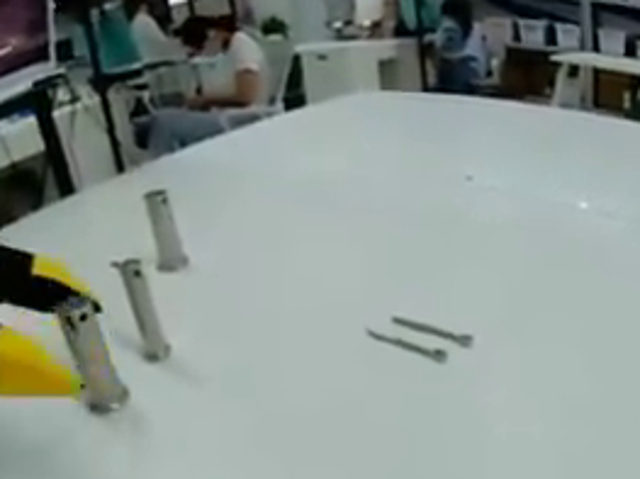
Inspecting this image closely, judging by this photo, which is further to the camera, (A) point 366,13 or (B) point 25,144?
(A) point 366,13

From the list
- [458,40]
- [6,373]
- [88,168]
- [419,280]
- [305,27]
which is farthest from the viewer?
[305,27]

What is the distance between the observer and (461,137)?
739 millimetres

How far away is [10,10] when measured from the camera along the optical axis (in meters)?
0.71

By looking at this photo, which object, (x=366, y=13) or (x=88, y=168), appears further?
(x=366, y=13)

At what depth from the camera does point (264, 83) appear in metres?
2.44

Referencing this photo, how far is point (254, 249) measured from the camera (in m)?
0.43

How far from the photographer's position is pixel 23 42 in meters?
0.72

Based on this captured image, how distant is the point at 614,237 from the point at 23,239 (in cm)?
62.3

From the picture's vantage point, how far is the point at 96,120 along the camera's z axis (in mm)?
2045

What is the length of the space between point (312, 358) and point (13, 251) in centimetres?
18.1

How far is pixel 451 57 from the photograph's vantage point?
404.6cm

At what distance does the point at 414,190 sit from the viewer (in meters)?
0.53

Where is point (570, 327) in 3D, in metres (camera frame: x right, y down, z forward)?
(0.159, 0.047, 0.294)

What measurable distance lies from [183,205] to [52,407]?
333mm

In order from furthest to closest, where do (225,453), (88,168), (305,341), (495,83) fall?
(495,83)
(88,168)
(305,341)
(225,453)

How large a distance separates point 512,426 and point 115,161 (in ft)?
6.92

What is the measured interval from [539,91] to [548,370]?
524.0 centimetres

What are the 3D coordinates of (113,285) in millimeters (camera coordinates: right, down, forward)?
(-167, 35, 393)

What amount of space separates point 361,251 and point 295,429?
0.20 m

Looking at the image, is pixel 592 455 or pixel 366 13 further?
pixel 366 13

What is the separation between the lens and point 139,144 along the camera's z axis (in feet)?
7.60

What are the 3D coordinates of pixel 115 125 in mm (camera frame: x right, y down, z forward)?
(-887, -541, 2151)
